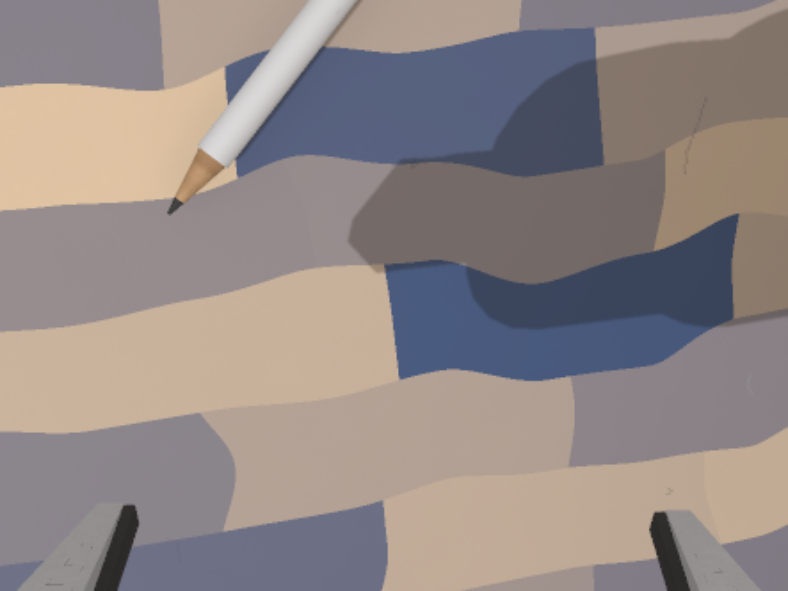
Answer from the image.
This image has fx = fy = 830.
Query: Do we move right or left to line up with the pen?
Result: left
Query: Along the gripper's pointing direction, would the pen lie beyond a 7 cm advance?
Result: yes
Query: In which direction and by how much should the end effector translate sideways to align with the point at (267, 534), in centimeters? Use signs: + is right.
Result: -3.4
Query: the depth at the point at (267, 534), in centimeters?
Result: 21.6
